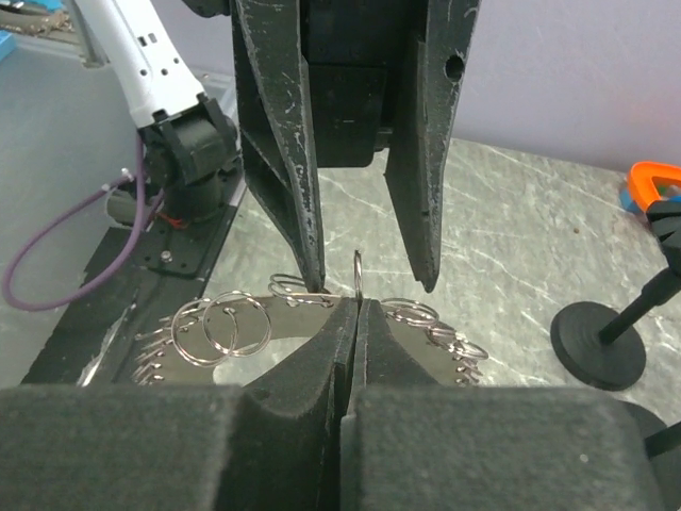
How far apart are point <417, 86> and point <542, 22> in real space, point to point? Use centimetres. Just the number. 58.3
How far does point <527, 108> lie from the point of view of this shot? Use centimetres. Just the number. 71.9
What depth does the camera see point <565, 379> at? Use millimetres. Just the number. 491
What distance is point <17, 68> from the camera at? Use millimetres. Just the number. 720
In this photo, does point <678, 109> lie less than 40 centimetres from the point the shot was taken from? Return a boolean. false
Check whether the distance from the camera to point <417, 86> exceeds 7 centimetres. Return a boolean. true
